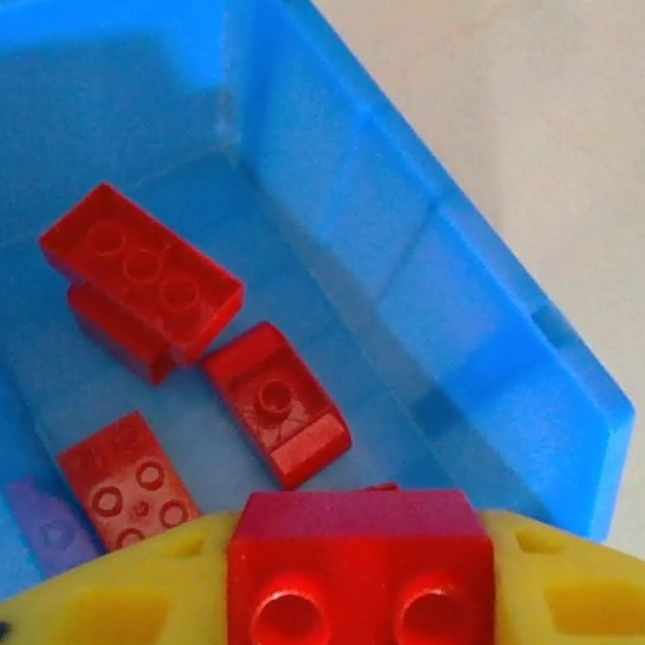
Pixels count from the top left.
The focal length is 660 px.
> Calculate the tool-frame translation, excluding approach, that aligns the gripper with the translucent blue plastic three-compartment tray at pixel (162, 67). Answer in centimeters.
Left 6.9 centimeters, up 4.7 centimeters.
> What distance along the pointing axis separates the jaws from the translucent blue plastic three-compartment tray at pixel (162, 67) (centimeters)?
17.4 centimeters.
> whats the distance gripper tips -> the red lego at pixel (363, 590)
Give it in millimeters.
20 millimeters.
